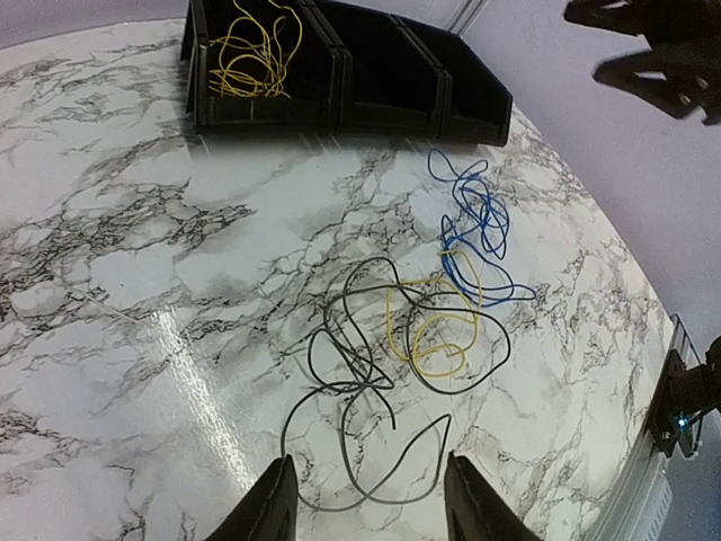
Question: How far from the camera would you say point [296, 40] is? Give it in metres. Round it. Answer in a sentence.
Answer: In camera coordinates, point [296, 40] has a depth of 0.33 metres.

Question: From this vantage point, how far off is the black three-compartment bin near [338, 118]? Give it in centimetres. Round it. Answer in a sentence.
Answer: From the viewpoint of this photo, the black three-compartment bin near [338, 118] is 31 centimetres away.

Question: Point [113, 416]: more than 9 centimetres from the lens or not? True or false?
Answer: true

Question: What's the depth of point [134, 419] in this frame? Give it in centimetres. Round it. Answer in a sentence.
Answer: From the viewpoint of this photo, point [134, 419] is 17 centimetres away.

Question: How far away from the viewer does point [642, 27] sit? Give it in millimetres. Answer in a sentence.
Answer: The depth of point [642, 27] is 167 millimetres.

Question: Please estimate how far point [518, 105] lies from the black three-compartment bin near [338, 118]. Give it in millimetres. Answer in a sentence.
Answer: A string stretched from point [518, 105] to the black three-compartment bin near [338, 118] would measure 519 millimetres.

